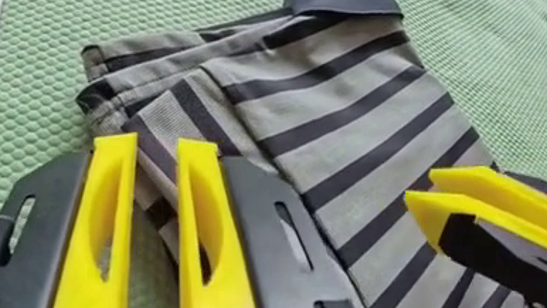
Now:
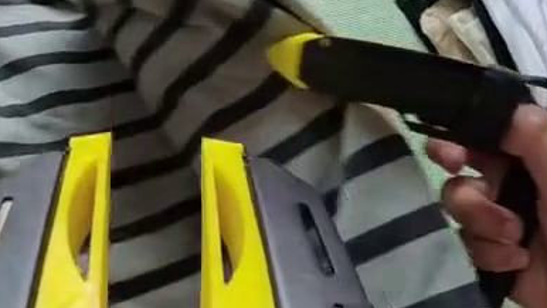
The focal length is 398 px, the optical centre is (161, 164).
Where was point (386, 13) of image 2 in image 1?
[543, 93]
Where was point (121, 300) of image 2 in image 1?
hidden
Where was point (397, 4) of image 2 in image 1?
out of view
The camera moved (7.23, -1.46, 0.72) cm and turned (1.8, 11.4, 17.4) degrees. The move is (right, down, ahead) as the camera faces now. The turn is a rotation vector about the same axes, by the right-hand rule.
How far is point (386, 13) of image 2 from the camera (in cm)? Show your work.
In image 1: (543, 93)
Lens distortion: too large to triangulate
Depth ~ 45.0 cm
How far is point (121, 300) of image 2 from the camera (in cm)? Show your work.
In image 1: hidden, so can't triangulate
Depth ~ 21.5 cm
